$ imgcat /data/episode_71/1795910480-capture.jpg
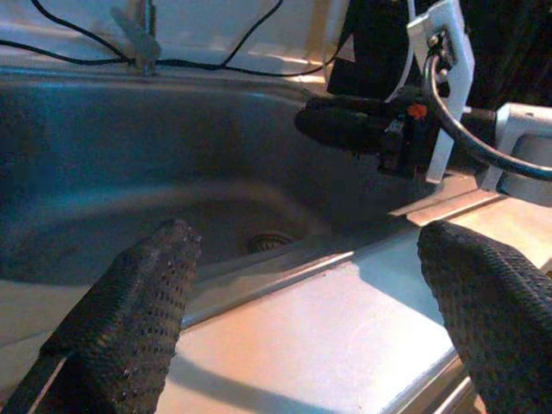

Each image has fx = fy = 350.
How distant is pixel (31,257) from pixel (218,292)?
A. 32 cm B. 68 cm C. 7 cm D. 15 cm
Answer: A
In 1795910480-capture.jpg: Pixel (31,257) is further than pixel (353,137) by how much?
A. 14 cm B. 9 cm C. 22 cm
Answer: A
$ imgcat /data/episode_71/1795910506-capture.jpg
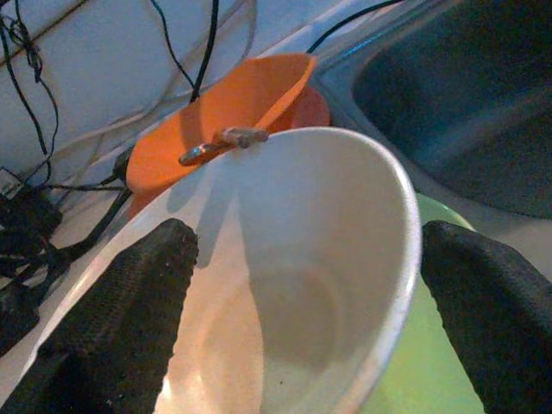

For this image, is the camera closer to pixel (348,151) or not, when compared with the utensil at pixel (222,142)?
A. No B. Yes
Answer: B
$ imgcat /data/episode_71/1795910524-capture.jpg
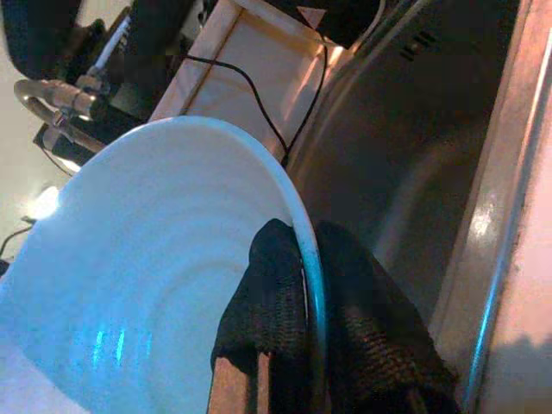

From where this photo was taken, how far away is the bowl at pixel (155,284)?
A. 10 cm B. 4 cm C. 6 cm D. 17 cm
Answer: D
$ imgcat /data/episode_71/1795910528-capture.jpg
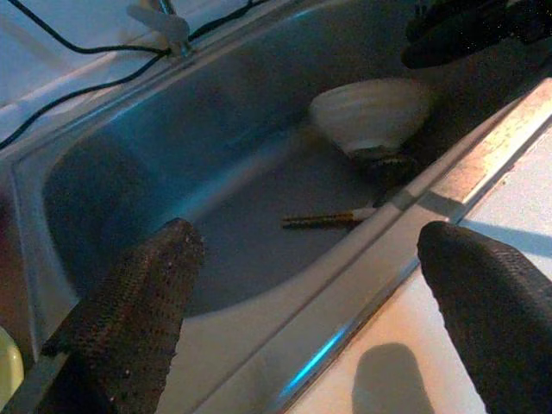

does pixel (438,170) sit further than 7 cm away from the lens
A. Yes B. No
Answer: A
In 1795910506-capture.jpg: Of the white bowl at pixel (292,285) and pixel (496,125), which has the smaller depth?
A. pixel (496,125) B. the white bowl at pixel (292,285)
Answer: B
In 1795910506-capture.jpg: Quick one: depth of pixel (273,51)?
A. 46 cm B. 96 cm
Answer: A
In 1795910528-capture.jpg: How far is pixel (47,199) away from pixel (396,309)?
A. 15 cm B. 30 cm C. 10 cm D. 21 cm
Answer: B
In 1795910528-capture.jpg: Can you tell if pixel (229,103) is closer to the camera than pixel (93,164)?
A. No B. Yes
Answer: A
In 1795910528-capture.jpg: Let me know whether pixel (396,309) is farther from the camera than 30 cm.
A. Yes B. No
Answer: B
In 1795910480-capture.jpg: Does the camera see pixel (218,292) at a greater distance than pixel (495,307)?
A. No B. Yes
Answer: B
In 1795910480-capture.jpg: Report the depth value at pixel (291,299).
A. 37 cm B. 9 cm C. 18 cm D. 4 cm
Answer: C
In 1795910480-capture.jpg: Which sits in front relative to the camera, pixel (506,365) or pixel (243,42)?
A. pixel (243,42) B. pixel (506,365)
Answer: B
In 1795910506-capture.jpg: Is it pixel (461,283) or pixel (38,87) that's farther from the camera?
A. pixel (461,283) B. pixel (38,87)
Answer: B
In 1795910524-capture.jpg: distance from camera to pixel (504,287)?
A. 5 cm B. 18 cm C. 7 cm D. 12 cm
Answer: D
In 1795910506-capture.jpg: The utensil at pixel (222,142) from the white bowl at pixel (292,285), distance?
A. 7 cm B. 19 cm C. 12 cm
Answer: A
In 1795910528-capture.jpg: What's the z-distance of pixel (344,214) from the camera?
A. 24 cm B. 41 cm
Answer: B
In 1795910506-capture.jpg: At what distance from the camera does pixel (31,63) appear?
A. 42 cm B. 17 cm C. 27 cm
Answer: A
